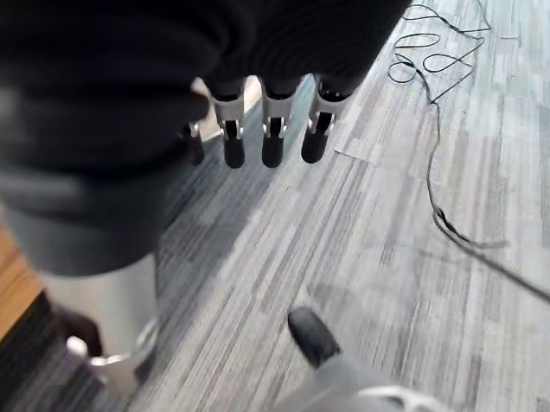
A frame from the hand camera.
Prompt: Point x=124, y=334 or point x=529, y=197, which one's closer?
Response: Going with point x=124, y=334.

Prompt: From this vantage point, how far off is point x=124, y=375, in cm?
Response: About 9.1 centimeters from the camera.

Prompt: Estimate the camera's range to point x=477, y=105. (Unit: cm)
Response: The camera is 91.5 centimeters from point x=477, y=105.

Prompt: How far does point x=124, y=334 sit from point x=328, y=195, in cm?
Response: roughly 69.5 centimeters

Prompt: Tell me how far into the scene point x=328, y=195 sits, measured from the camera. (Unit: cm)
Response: Close to 74.5 centimeters.

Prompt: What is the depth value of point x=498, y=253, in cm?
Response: I'd say 64.9 centimeters.

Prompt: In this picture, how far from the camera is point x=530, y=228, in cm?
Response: The depth is 68.2 centimeters.

